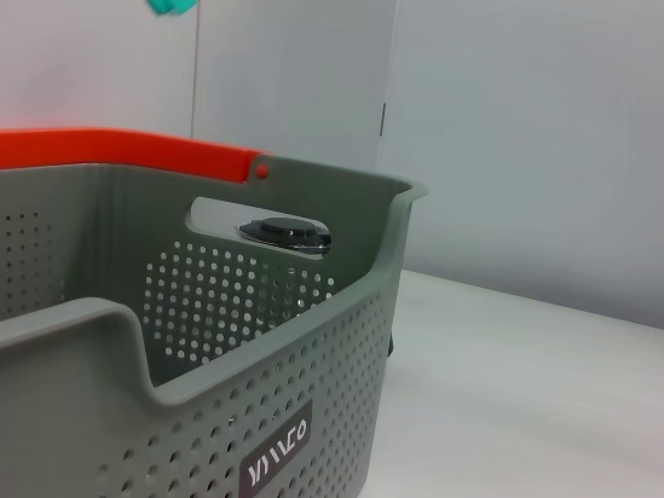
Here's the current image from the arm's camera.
Distance from pixel <42, 125> to pixel <97, 320>? Report lengths in centimetres.
Close to 34 centimeters.
What's the distance from my viewpoint to pixel <405, 27>? Report lengths in centimetres.
Estimated at 95 centimeters.
Pixel <105, 164> vs pixel <125, 405>, which is nearer the lens?
pixel <125, 405>
Which one is more in the foreground, pixel <152, 496> or pixel <97, 320>?
Looks like pixel <97, 320>.
Compute the norm of the vector from pixel <48, 85> to pixel <405, 27>. Report lengths in centimetres.
Close to 57 centimeters.
What is the distance between the camera and pixel <48, 85>? Report lengths in centimetres.
The depth is 48 centimeters.
how far is it pixel <152, 496> to pixel <105, 164>
Report lengths in centimetres.
They're about 33 centimeters apart.
